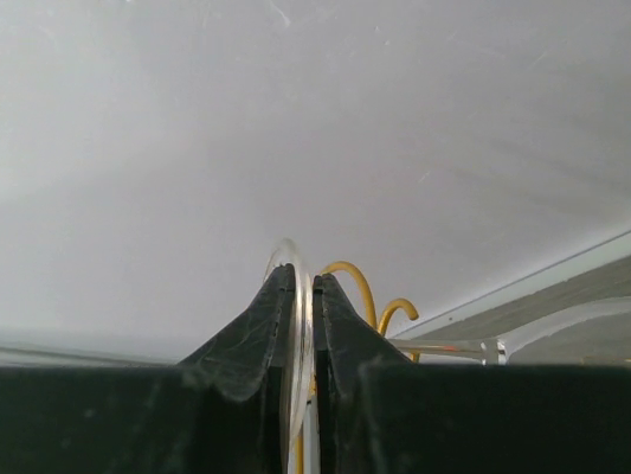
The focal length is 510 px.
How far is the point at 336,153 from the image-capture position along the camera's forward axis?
37.5cm

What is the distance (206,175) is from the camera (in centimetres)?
40.2

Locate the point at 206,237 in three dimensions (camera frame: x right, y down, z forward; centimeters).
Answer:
(-10.4, 0.0, 49.0)

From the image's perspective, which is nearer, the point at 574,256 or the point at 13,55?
the point at 13,55

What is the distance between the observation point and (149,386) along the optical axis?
36mm

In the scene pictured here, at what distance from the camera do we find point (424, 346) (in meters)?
0.636

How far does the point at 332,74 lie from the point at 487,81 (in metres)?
0.095

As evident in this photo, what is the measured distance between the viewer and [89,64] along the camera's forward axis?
29.9 centimetres

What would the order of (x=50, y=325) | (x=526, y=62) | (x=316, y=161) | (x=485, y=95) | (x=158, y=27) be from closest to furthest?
(x=158, y=27) → (x=526, y=62) → (x=485, y=95) → (x=316, y=161) → (x=50, y=325)

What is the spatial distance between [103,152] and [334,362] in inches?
13.36

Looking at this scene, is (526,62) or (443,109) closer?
(526,62)

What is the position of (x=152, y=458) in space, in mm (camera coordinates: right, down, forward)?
(-12, 16, 36)

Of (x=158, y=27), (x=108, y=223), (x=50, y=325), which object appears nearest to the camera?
(x=158, y=27)

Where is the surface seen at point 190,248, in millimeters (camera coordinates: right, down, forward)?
(-125, 11, 510)

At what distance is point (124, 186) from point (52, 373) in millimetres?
405

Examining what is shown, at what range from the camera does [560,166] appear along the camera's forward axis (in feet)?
1.272

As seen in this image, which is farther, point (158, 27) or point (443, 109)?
point (443, 109)

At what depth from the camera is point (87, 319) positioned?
70.7 cm

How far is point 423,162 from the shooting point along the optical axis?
0.385 m

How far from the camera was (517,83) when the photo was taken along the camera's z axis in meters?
0.312

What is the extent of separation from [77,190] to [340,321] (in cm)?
37.6

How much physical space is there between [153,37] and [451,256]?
36.0cm
